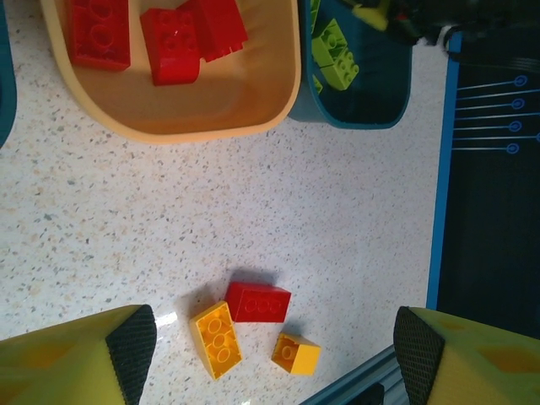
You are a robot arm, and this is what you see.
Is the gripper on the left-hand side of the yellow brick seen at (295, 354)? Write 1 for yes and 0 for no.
1
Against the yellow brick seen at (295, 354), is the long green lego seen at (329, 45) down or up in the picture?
Up.
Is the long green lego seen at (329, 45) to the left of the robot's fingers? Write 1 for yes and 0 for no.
0
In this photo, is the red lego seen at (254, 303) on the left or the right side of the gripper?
Left.
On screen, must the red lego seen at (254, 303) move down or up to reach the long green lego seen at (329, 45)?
Up.
